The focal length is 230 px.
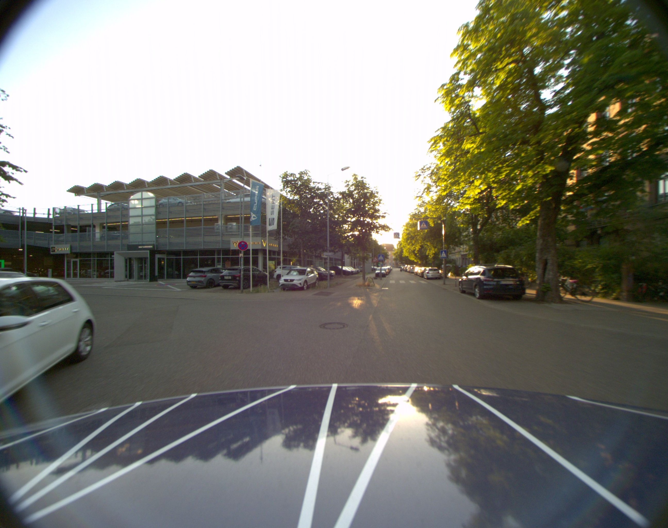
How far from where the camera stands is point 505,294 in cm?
1043

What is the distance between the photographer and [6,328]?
2.69 m

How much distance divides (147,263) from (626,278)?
34.3 meters

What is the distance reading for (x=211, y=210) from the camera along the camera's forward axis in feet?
76.8

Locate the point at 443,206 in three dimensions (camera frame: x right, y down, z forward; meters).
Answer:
(8.95, -5.00, 19.39)

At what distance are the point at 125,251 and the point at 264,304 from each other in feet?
72.3

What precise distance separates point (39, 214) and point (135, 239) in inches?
819

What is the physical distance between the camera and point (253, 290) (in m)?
15.1

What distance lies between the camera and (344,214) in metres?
18.9

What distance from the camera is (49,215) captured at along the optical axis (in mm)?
30127

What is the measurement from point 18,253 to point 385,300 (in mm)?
84995

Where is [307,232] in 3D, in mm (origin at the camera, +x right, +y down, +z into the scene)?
(-2193, -2684, 18537)

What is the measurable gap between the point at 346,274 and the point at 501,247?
22.4m

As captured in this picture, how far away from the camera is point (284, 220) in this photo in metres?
20.4

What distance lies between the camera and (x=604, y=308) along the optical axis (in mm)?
8918

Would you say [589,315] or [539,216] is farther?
[539,216]

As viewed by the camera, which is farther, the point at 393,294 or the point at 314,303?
the point at 393,294

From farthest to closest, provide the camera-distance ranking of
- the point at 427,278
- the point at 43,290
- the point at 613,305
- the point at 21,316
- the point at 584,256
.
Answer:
1. the point at 427,278
2. the point at 584,256
3. the point at 613,305
4. the point at 43,290
5. the point at 21,316

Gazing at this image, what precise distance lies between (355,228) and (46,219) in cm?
4122

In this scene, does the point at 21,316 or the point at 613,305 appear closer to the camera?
the point at 21,316

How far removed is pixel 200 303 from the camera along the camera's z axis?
1096 centimetres

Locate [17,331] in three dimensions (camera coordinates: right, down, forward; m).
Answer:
(-3.70, 0.75, 2.73)

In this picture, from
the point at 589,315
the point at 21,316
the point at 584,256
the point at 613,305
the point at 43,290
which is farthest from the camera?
the point at 584,256
